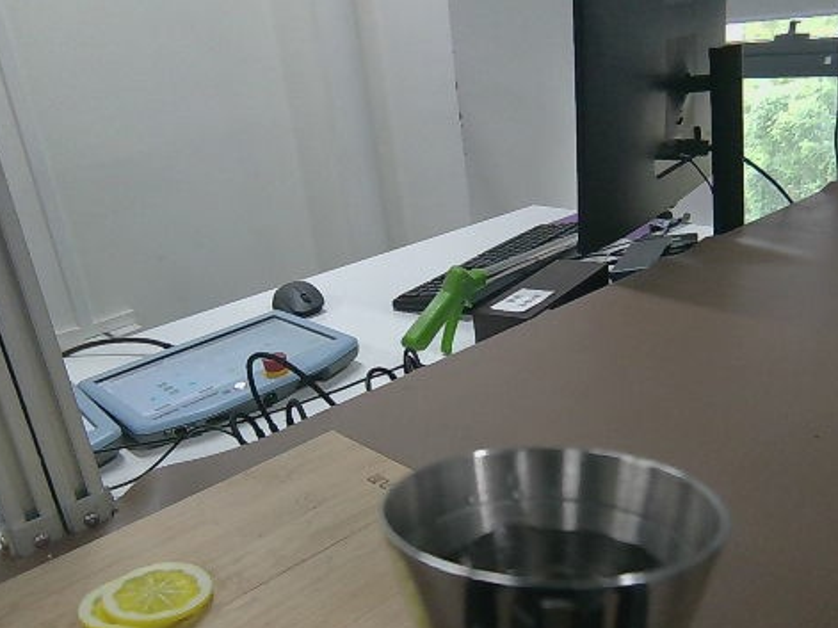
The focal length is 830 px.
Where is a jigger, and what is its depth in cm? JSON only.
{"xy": [555, 564], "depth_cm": 14.0}
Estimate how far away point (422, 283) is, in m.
1.330
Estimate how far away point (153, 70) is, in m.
2.448
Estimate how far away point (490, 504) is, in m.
0.145
